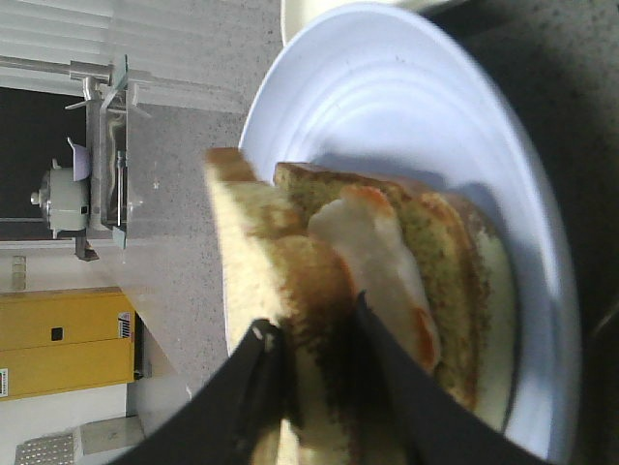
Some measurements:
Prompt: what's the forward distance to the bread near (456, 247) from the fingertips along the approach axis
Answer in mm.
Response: 23 mm.

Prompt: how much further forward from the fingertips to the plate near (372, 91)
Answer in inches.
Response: 3.9 in.

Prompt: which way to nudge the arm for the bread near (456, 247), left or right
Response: Right.

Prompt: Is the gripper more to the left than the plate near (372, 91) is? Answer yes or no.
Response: Yes.

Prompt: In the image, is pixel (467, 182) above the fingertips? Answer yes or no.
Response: Yes.

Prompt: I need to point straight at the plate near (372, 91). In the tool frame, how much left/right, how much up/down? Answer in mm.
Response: Right 23 mm, then up 52 mm.

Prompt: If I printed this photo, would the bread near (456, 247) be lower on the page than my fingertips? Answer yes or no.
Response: No.

